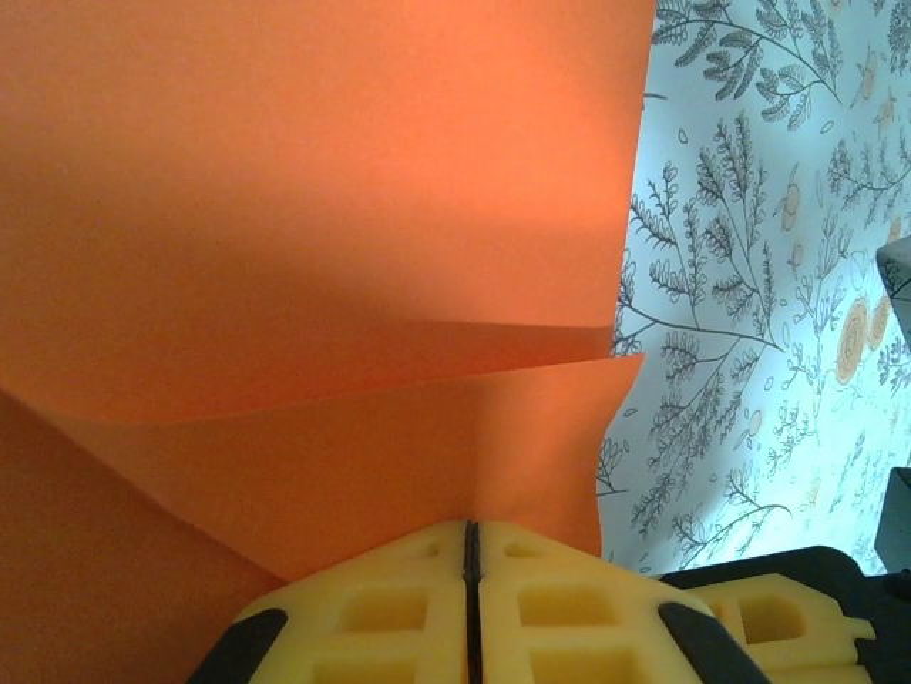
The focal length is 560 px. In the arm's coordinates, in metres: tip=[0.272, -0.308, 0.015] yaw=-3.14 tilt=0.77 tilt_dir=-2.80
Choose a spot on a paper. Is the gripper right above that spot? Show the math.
Paper: at (315, 215)
Spot straight below the gripper: (458, 538)
Offset right in the image: about -0.023 m
Offset up in the image: about 0.054 m
Image right, in the arm's axes = (cos(yaw), sin(yaw)) = (cos(-3.14), sin(-3.14)) = (-1.000, -0.002)
Image up, in the arm's axes = (-sin(yaw), cos(yaw)) = (0.002, -1.000)
Move = offset right * image right + offset up * image up = -0.023 * (-1.000, -0.002) + 0.054 * (0.002, -1.000) = (0.023, -0.054) m
New position = tip + move = (0.272, -0.308) + (0.023, -0.054) = (0.295, -0.362) m
Length of the move = sqrt(0.023^2 + (-0.054)^2) = 0.059 m
Lined up (within 0.02 m)? 0.059 >= 0.02, so no
